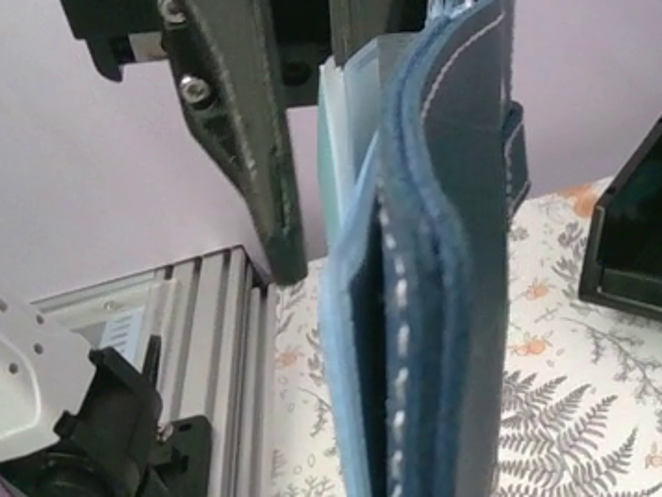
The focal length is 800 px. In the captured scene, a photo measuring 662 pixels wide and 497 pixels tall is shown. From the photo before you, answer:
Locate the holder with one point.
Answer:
(444, 238)

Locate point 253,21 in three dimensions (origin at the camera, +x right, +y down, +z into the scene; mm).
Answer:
(-12, -37, 134)

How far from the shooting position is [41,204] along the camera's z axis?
738mm

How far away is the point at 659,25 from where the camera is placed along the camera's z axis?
0.643 meters

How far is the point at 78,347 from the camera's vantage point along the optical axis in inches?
17.53

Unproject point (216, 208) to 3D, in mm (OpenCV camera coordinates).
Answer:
(-105, -36, 749)

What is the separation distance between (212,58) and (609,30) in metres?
0.587

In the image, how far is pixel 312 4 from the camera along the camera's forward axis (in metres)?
0.174

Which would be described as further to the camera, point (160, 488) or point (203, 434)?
point (203, 434)

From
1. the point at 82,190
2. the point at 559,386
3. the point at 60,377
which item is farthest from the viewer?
the point at 82,190

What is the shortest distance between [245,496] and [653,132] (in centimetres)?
39.0

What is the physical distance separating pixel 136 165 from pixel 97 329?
155 millimetres

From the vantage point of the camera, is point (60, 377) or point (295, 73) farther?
point (60, 377)

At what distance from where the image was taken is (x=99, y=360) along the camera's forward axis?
0.454 m

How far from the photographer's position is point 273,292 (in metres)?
0.713

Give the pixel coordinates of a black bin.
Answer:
[642, 264]

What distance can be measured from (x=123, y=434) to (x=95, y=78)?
1.092 ft

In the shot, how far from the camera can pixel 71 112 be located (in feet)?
2.243

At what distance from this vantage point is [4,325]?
0.406 metres
